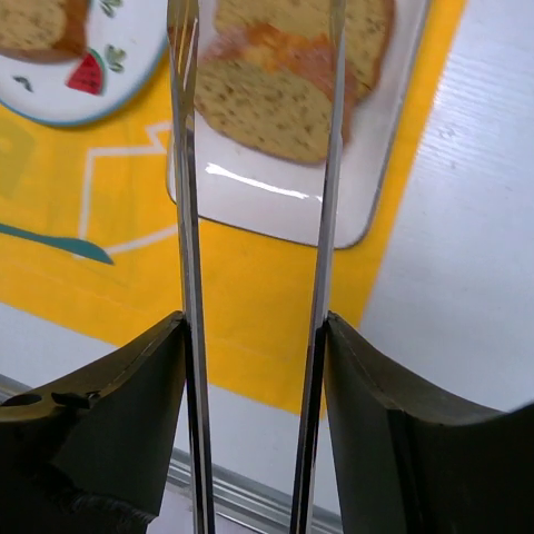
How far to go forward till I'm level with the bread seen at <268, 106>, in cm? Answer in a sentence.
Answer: The approach depth from the fingertips to the bread seen at <268, 106> is about 18.0 cm.
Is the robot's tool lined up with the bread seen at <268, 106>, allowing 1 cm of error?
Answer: No
